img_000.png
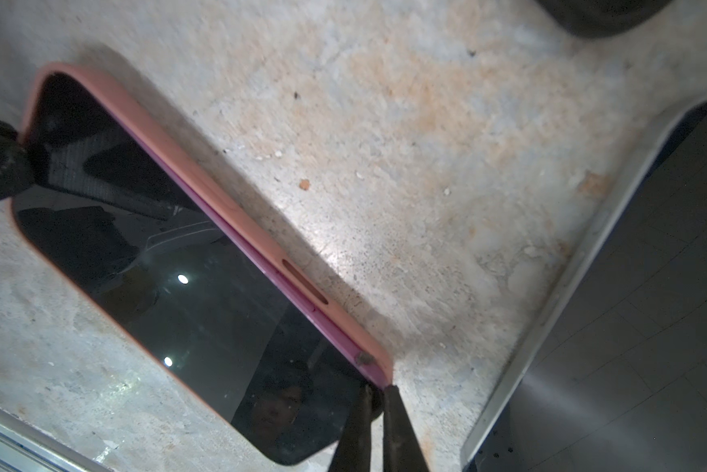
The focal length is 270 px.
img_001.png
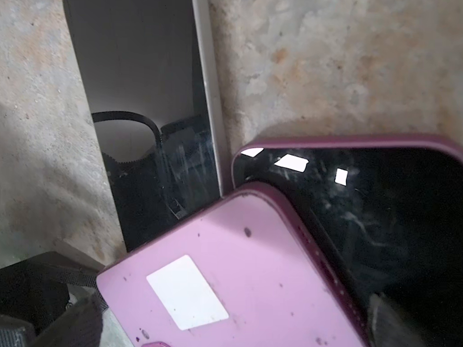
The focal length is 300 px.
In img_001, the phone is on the left.
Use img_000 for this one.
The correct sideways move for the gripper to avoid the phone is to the right.
